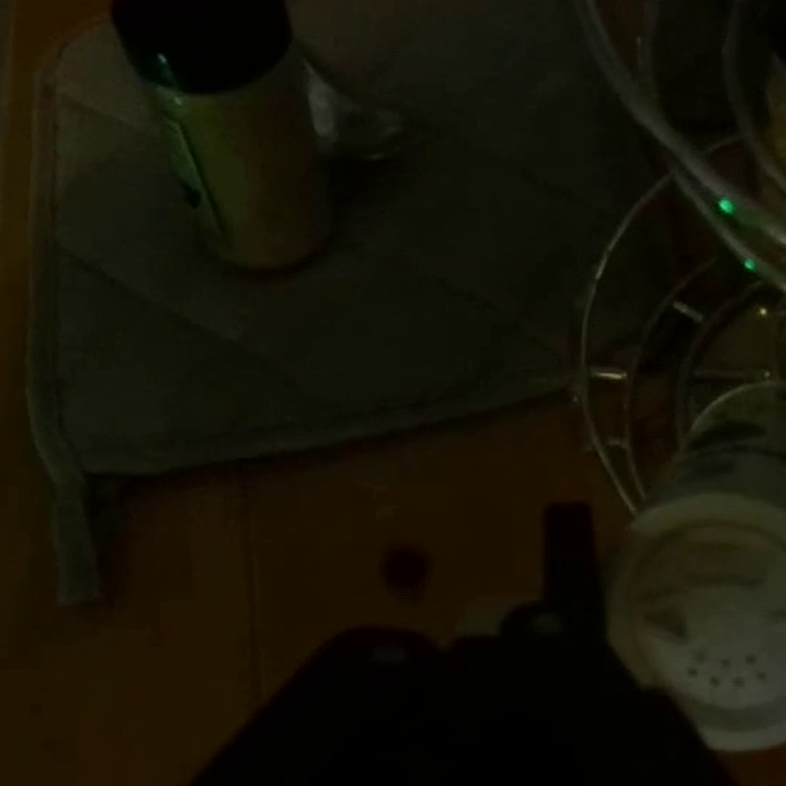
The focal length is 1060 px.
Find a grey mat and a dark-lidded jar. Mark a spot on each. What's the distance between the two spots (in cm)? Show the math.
Grey mat: pixel (422, 282), depth ≈ 33.9 cm
Dark-lidded jar: pixel (228, 111), depth ≈ 28.3 cm
Difference across the image ≈ 5.9 cm
Depth difference = 33.9 − 28.3 = 5.6 cm
Total distance = √(difference across the image² + depth difference²) = √(5.9² + 5.6²) = 8.1 cm
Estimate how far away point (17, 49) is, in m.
0.402
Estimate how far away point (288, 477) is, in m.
0.311
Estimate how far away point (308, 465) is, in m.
0.313
